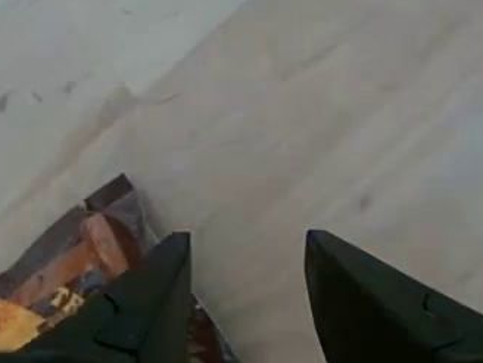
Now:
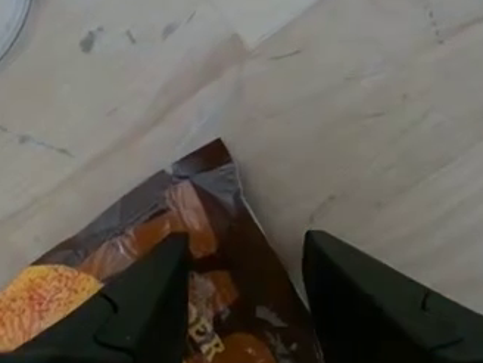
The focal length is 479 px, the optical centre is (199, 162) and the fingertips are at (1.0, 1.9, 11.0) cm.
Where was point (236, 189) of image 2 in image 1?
[139, 217]
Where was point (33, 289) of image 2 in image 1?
out of view
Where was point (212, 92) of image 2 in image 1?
[109, 136]
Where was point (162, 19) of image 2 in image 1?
[62, 80]
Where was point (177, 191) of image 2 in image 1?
[91, 222]
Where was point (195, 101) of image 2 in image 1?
[95, 144]
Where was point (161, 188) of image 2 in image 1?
[76, 221]
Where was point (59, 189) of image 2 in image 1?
out of view
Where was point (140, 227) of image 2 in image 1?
[62, 258]
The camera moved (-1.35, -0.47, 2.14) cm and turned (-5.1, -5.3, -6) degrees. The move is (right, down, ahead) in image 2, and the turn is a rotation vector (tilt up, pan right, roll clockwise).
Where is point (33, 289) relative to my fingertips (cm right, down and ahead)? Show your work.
Same point in image 1: out of view, so can't triangulate
Depth by eye: about 10.4 cm
Right of the camera = (x - centre x) * depth / focal length = (33 - 199) * 10.4 / 479 = -3.6 cm
Down from the camera = (y - centre y) * depth / focal length = (289 - 162) * 10.4 / 479 = 2.8 cm
Offset = (right, down, depth) - fingertips = (-3.6, 2.8, 10.4) - (1.0, 1.9, 11.0) = (-4.6, 0.9, -0.6) cm
Would the fingertips close on that exact spot? maybe
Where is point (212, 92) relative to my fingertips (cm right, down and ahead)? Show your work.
Same point in image 1: (109, 136)
Lens distortion: small
Without the rotation = (109, 136) rotated by (5.1, 5.3, 6) degrees = (159, 87)
Shift in x = 159 - 212 = -53 px
Pixels from centre = 159 - 199 = -40 px
Depth = (focal length * move right - pixels from centre * move ahead) / shift = (479 * (-1.35) - (-40) * 2.14) / (-53) = (-646.65 - (-85.6)) / (-53) = -561.05 / (-53) = 10.6 cm
Right of the camera = (x - centre x) * depth / focal length = (212 - 199) * 10.6 / 479 = 0.3 cm
Down from the camera = (y - centre y) * depth / focal length = (92 - 162) * 10.6 / 479 = -1.5 cm
Offset = (right, down, depth) - fingertips = (0.3, -1.5, 10.6) - (1.0, 1.9, 11.0) = (-0.7, -3.4, -0.4) cm
Would the fingertips close on that exact spot? no
